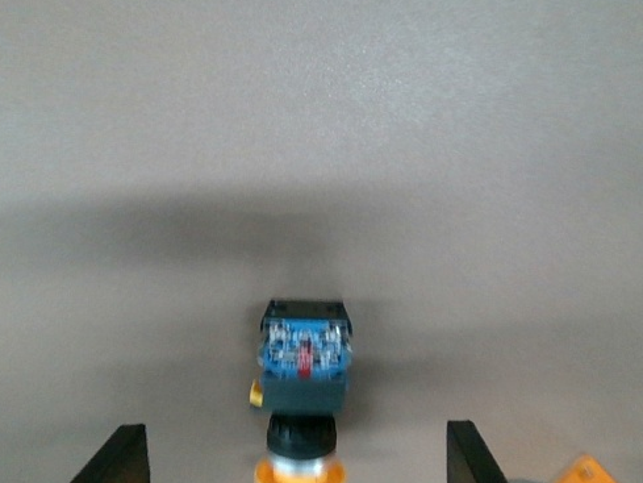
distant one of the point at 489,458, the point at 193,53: point at 193,53
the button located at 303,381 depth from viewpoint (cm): 20.0
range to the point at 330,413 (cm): 22.5
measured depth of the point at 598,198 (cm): 21.4
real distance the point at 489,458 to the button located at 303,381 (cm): 9.1
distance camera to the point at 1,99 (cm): 20.2
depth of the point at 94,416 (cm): 22.7
